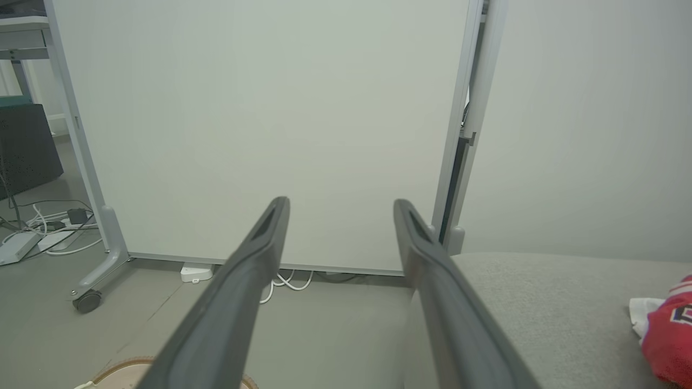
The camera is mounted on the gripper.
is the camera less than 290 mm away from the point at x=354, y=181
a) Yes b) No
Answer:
b) No
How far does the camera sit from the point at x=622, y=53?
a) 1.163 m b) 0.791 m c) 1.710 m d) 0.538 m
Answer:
d) 0.538 m
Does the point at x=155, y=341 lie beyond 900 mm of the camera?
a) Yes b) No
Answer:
b) No
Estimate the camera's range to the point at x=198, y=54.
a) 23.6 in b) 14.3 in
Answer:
a) 23.6 in
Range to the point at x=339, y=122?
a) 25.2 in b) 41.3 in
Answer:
a) 25.2 in
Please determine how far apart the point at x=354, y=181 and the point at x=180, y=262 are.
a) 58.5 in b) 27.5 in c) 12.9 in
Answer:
b) 27.5 in
